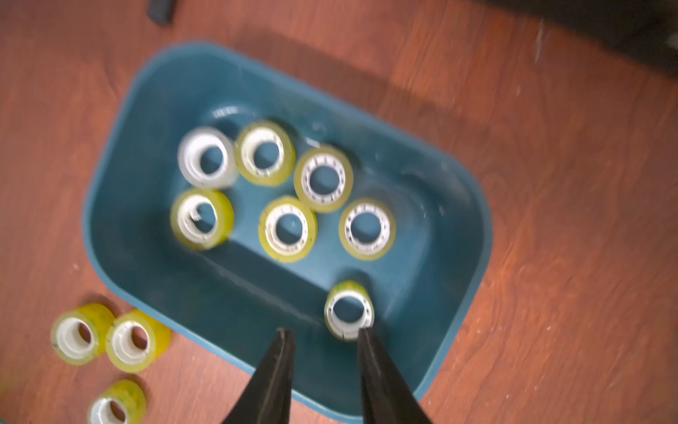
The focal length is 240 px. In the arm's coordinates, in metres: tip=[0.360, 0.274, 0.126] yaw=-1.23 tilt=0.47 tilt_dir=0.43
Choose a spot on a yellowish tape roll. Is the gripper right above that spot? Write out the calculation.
Yellowish tape roll: pixel (76, 349)
Going straight down, the gripper lands at: (338, 273)
Error right in the picture: about -0.241 m
Error up in the picture: about -0.070 m
Picture right, in the arm's axes = (cos(yaw), sin(yaw)) = (cos(-1.23), sin(-1.23)) = (0.334, -0.942)
Picture up, in the arm's axes = (-sin(yaw), cos(yaw)) = (0.942, 0.334)
Move = error right * picture right + error up * picture up = -0.241 * (0.334, -0.942) + (-0.070) * (0.942, 0.334) = (-0.146, 0.204) m
Goal = tip + move = (0.360, 0.274) + (-0.146, 0.204) = (0.214, 0.478) m
Distance to move = sqrt((-0.146)^2 + 0.204^2) = 0.251 m
Lined up (within 0.02 m)? 0.251 >= 0.02, so no
